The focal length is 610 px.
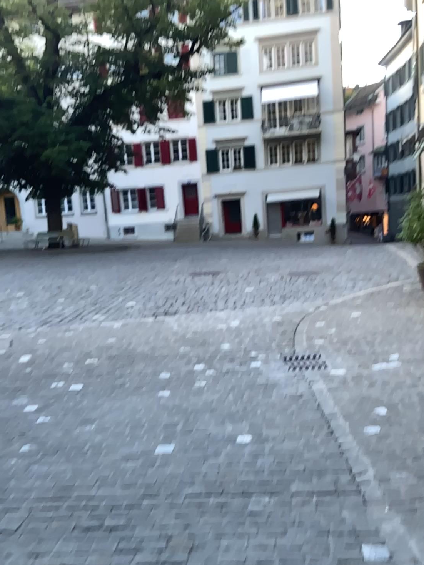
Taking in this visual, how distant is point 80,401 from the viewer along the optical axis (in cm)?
458

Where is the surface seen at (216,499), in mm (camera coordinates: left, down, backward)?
(-22, 1032, -2886)

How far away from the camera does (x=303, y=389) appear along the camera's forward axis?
4625mm

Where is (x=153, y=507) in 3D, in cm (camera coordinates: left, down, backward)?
(27, 105, -282)

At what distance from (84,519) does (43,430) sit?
4.37 feet

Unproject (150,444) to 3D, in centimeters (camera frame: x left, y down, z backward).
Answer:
(37, 97, -365)

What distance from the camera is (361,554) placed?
92.8 inches

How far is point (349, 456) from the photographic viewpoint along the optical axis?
3311 mm

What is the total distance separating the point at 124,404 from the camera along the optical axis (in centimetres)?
449

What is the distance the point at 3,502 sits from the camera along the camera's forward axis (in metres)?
2.95

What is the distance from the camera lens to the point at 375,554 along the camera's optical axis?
2351 millimetres

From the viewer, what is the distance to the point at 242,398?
4.50 m

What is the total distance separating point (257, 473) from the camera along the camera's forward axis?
317 cm
